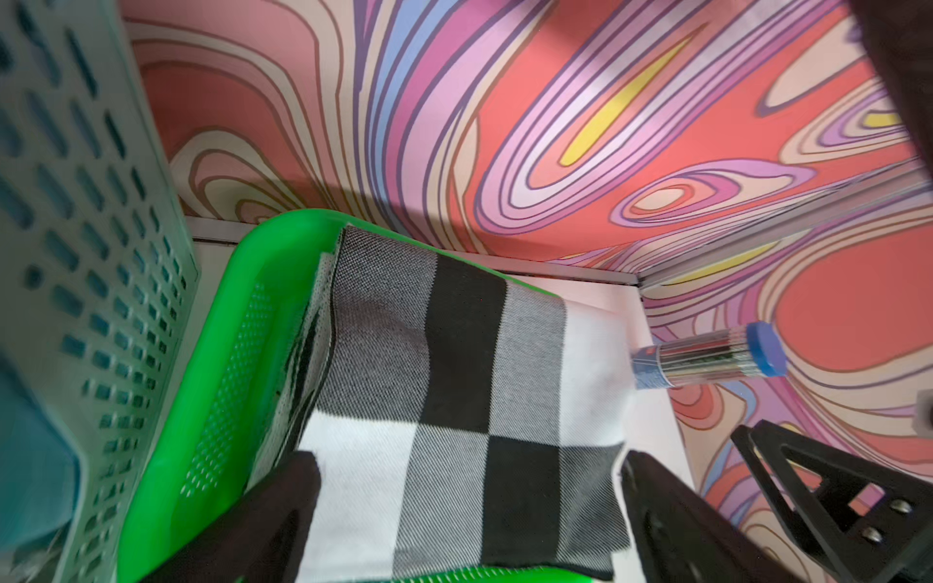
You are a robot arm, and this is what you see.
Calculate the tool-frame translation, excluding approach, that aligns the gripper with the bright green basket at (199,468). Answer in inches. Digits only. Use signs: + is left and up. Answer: [6.7, -4.0]
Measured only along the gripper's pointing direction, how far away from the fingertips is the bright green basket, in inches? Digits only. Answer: 2.9
